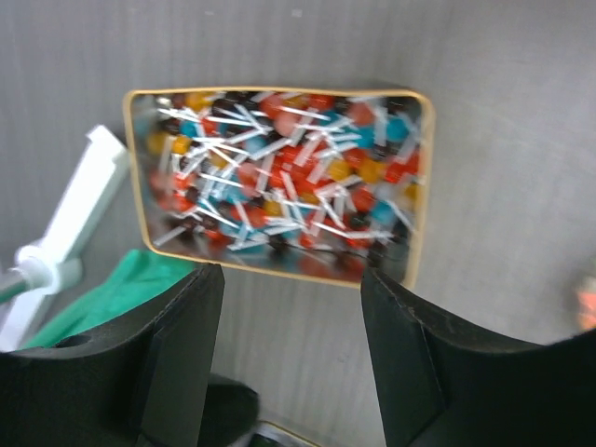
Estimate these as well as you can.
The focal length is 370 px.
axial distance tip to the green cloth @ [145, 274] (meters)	0.068
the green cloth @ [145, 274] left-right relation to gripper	left
